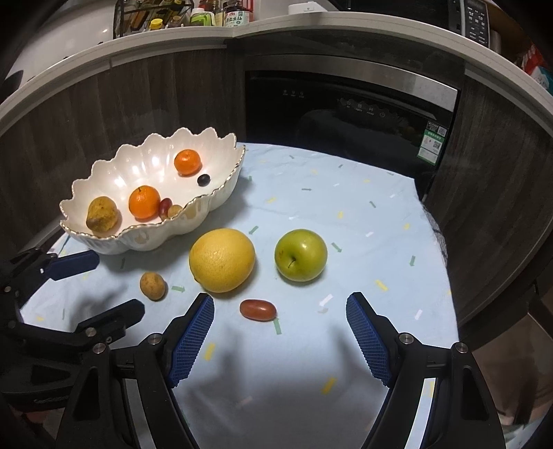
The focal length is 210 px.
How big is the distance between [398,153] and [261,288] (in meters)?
0.402

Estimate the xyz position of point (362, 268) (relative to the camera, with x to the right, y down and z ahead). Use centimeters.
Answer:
(8.6, 3.2, 20.8)

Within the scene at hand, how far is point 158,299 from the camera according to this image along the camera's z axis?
0.176 metres

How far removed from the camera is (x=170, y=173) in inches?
12.96

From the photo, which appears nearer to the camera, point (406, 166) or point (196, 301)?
point (196, 301)

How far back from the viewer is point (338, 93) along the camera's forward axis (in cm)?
38.9

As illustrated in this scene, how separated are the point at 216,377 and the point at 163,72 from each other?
0.649 metres

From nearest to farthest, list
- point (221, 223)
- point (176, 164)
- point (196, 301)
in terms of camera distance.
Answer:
point (196, 301) < point (221, 223) < point (176, 164)

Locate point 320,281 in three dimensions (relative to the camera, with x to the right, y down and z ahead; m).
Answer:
(0.039, 0.041, 0.198)

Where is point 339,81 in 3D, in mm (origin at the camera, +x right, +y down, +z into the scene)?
(135, -353, 371)

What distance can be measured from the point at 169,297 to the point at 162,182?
0.223 meters

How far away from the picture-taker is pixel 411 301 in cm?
17.4

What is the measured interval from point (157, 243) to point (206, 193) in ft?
0.409

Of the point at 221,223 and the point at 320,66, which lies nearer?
the point at 221,223

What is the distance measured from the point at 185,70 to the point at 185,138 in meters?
0.310

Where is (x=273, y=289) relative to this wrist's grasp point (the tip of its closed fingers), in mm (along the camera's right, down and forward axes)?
(-6, 11, 63)

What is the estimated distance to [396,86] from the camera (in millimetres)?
292

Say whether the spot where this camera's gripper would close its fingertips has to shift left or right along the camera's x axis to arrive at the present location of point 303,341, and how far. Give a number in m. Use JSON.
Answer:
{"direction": "right", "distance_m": 0.019}

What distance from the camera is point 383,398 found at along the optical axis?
0.114 m

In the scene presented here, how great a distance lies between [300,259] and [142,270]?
171mm

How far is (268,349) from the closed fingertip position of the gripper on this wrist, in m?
0.057

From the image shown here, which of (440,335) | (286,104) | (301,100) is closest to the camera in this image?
(440,335)

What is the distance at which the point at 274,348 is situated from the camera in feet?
0.499

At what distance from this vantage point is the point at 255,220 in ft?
0.852

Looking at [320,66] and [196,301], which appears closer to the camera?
[196,301]

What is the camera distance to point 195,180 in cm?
31.2

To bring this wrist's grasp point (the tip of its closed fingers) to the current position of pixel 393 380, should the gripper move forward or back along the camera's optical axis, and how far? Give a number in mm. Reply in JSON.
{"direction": "back", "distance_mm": 73}
